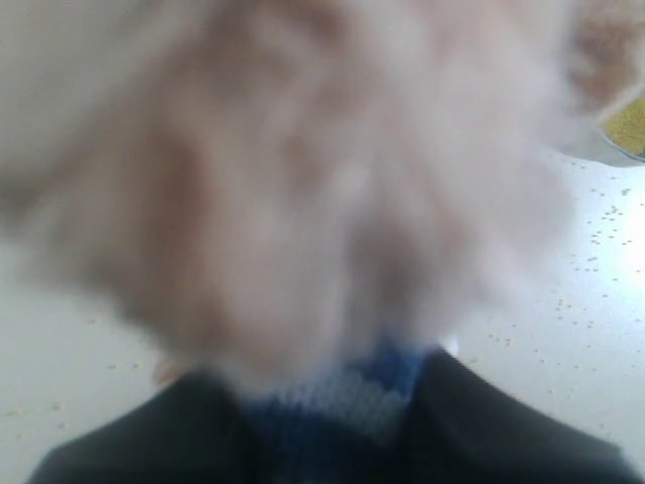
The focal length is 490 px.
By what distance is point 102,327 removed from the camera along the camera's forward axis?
0.667 ft

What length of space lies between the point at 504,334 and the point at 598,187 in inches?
4.71

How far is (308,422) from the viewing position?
0.303 ft

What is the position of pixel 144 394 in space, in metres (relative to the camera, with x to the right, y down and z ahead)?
(-0.074, 0.073, 0.209)

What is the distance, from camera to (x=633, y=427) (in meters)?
0.327

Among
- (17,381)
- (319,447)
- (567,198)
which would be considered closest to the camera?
(319,447)

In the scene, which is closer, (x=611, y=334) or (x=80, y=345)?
(x=80, y=345)

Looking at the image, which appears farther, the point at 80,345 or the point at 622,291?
the point at 622,291

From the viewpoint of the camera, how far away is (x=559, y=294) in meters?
0.305

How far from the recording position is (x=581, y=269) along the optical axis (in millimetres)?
313

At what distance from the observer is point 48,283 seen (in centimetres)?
19.4

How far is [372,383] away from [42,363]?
15.7cm

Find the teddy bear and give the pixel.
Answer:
(302, 202)

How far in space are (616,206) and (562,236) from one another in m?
0.052

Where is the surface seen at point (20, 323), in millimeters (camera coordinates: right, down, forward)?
(-115, 40, 192)

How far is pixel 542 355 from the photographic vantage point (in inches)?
11.73

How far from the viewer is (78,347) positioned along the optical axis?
200mm

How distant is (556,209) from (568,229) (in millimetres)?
15
